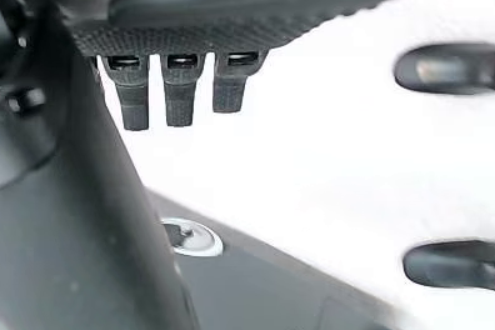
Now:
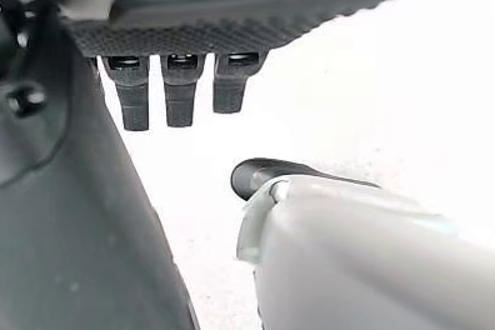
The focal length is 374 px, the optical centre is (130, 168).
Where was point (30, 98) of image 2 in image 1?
on the gripper
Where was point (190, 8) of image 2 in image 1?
on the gripper
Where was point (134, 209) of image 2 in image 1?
on the gripper
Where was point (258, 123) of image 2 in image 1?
hidden
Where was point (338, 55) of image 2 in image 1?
out of view
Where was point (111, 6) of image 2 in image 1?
on the gripper
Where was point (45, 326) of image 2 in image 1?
on the gripper
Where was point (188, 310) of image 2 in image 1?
on the gripper
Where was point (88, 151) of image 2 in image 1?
on the gripper
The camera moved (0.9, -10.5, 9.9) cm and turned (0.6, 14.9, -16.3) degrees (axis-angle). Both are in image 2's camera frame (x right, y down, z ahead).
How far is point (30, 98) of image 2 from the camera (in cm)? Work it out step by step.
In image 1: it moves with the camera, so can't triangulate
Depth ≈ 5.5 cm
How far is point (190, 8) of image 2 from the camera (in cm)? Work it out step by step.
In image 1: it moves with the camera, so can't triangulate
Depth ≈ 6.3 cm
